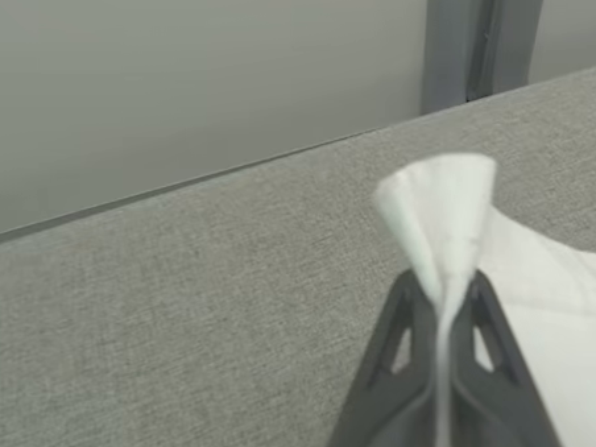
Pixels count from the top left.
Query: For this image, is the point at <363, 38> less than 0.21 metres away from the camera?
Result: No.
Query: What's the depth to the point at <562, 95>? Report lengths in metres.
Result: 0.266
